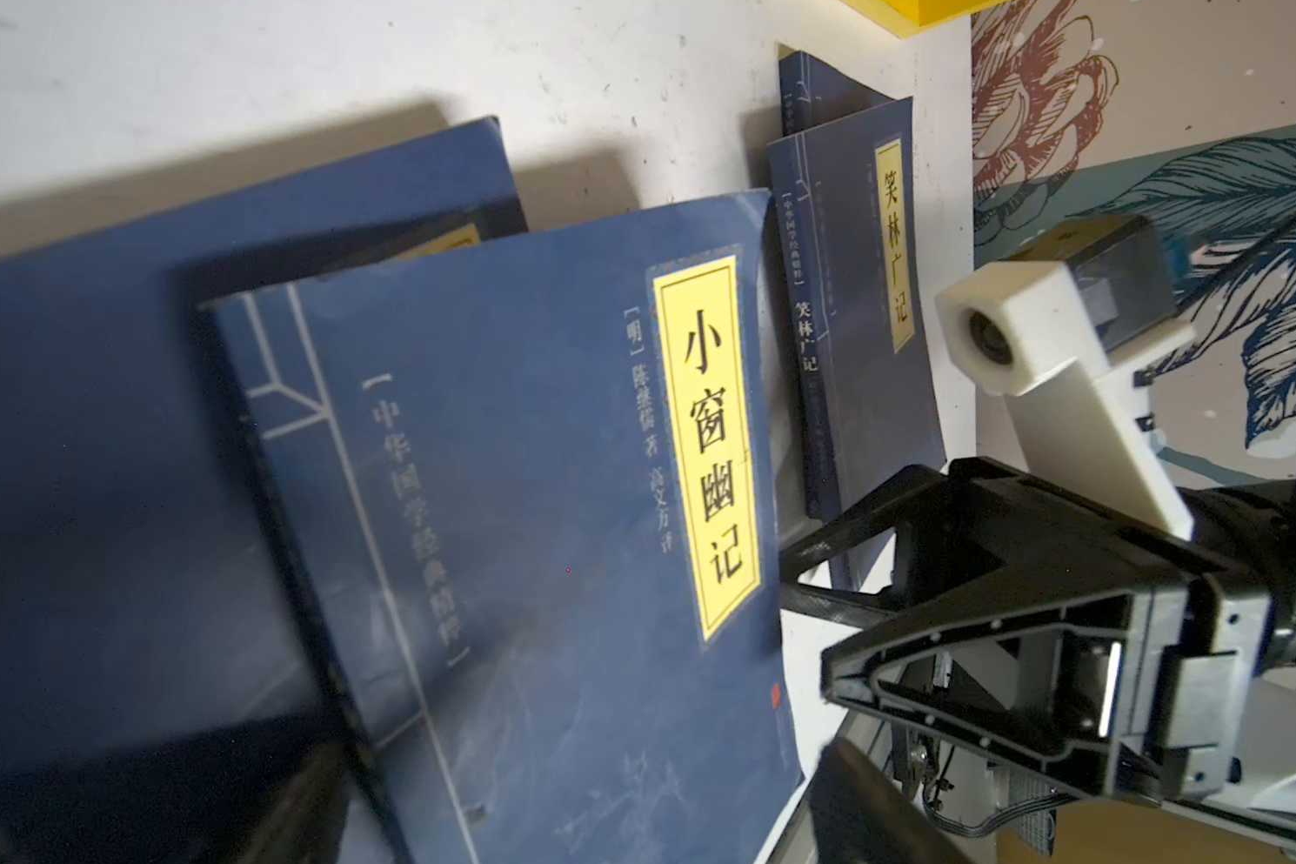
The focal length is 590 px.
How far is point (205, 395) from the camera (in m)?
0.081
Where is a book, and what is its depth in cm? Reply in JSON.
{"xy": [517, 442], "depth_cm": 11.1}
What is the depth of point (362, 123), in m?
0.106
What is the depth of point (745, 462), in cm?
16.9
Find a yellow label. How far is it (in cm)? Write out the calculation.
Position in the image: (697, 308)
Opposite edges: (694, 266), (723, 622)
Apparent span = √((723 − 694)² + (622 − 266)²) = 357 px
Physical span ≈ 9.2 cm
Distance from the camera = focal length × physical span ÷ apparent span = 590 × 9.2 ÷ 357 = 15.2 cm
